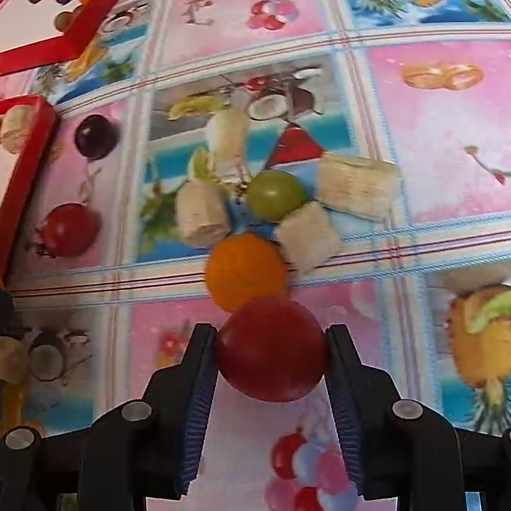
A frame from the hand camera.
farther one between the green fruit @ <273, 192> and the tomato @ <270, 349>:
green fruit
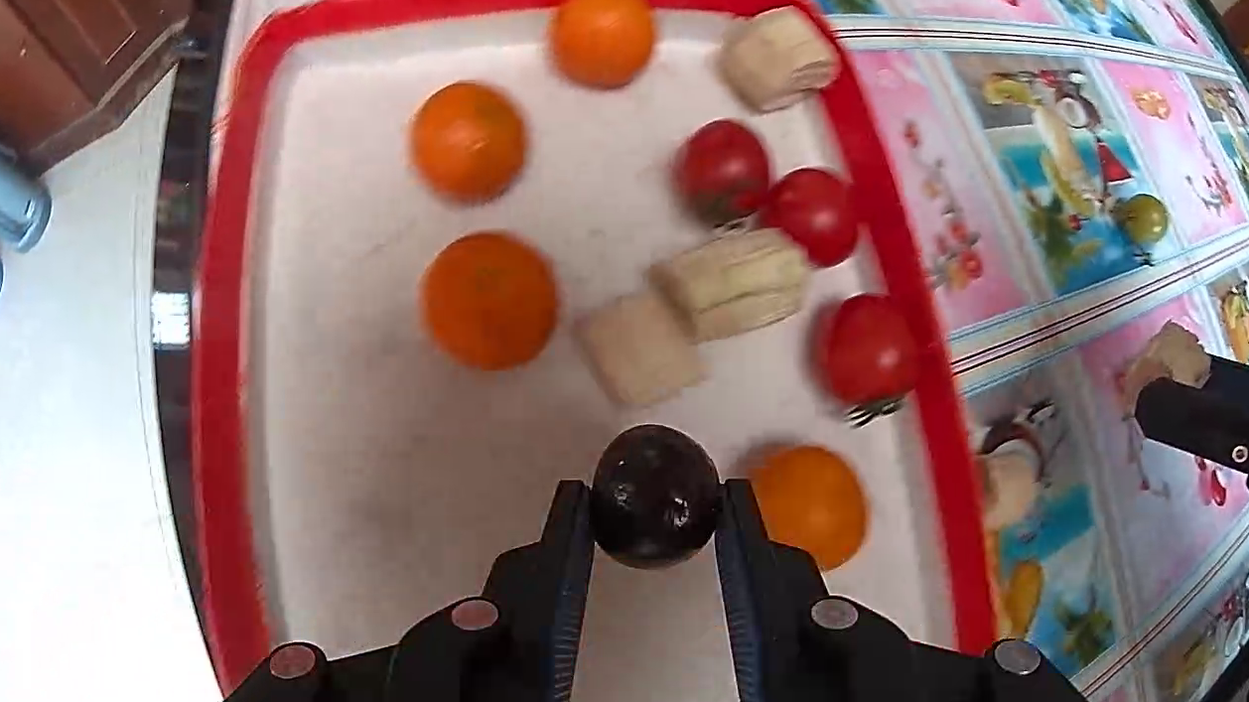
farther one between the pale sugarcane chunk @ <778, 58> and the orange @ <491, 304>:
pale sugarcane chunk
